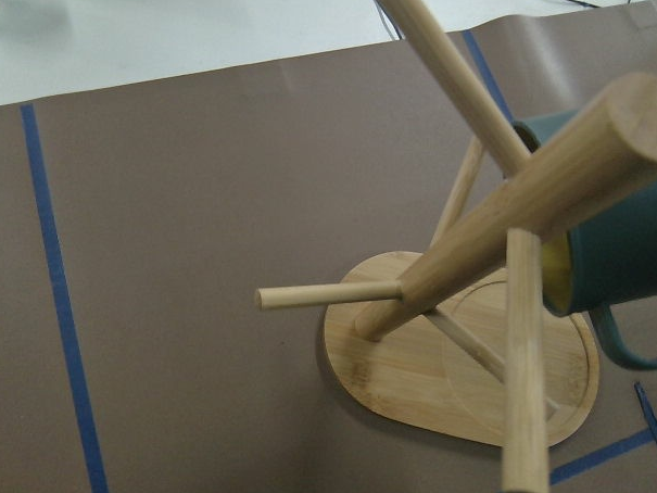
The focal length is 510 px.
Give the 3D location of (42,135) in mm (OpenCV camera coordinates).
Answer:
(-215, -84, 384)

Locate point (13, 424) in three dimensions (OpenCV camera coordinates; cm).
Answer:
(-20.8, 11.8, 33.4)

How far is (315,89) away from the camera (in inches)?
15.95

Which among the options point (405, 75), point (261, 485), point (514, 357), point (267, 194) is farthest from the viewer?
point (405, 75)

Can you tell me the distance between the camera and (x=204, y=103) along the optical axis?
1.304 ft

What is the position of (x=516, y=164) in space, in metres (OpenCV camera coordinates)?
(0.064, -0.028, 0.171)

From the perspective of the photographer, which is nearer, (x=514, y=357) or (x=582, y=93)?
(x=514, y=357)

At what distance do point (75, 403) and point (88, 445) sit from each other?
0.029 m

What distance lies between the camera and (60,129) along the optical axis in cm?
38.6

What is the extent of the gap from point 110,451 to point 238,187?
20.1 cm

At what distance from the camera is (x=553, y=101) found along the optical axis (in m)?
0.413

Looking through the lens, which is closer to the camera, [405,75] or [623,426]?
[623,426]

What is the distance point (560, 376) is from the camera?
1.161ft

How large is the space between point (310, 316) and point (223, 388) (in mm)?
77

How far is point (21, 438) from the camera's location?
1.089 ft

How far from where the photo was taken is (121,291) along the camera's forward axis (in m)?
0.359

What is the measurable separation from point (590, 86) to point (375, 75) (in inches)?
7.08

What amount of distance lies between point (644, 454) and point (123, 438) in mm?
358

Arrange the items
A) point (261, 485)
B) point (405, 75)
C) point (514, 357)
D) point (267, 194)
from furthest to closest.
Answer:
point (405, 75), point (267, 194), point (261, 485), point (514, 357)

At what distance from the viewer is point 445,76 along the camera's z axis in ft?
0.565

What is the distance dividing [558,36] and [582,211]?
1.125 feet

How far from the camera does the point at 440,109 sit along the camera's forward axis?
0.406 metres
